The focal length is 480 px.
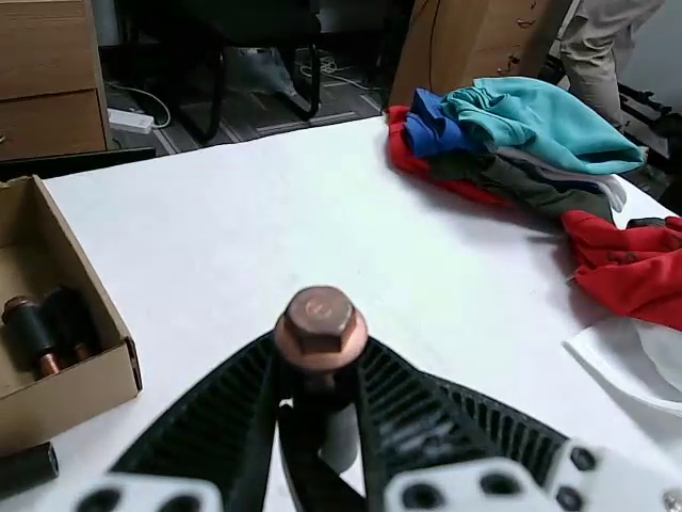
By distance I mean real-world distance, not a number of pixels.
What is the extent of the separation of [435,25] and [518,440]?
194.8cm

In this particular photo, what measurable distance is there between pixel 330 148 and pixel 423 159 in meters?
0.095

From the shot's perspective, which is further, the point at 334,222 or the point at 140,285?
the point at 334,222

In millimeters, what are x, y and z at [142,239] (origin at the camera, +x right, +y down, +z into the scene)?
(-147, -12, 356)

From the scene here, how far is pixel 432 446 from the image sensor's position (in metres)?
0.088

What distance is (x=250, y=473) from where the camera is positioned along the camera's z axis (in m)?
0.086

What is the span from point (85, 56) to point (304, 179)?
0.809 m

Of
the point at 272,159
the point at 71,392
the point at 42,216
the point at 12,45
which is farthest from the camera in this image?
the point at 12,45

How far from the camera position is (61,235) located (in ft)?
0.950

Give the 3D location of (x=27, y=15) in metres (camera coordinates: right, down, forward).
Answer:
(-0.580, -0.442, 0.881)

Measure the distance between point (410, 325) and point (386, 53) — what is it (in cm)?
209.3

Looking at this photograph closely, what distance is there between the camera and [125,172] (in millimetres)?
403

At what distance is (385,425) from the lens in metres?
0.093

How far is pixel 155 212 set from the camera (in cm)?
37.8

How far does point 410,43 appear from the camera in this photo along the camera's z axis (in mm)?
1920

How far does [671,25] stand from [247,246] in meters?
2.469

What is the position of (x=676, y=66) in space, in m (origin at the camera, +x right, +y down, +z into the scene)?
(1.471, -0.828, 2.105)

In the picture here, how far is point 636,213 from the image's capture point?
19.68 inches

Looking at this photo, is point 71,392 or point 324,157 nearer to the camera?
point 71,392

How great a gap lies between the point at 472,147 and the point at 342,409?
36.3 cm

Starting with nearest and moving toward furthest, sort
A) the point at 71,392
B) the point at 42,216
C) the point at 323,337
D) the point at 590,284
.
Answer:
the point at 323,337 → the point at 71,392 → the point at 42,216 → the point at 590,284

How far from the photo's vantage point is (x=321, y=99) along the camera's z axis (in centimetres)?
204.5

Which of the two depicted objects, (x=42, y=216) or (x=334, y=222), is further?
(x=334, y=222)
